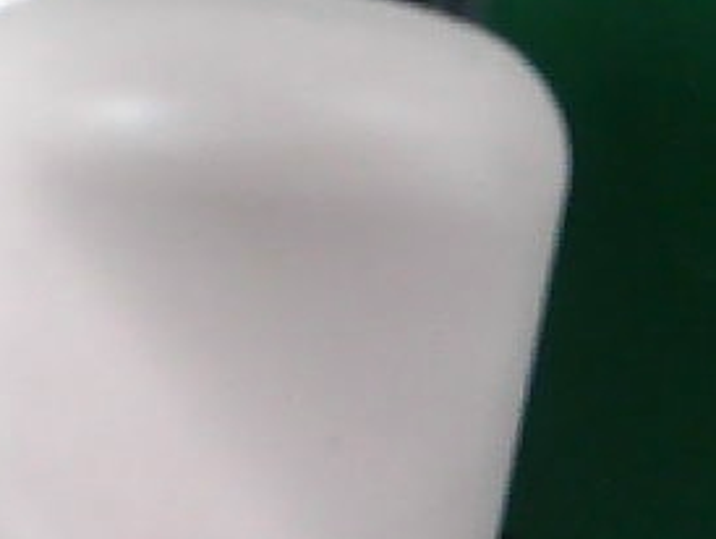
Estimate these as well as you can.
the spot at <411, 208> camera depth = 85 millimetres.
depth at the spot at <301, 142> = 83 millimetres.
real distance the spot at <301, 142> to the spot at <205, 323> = 14 millimetres.
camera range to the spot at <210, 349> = 87 millimetres.
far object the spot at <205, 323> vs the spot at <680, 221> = The spot at <680, 221>.
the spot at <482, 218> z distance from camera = 87 millimetres.
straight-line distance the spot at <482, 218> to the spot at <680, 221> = 138 millimetres.
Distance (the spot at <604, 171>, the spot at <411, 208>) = 138 millimetres.
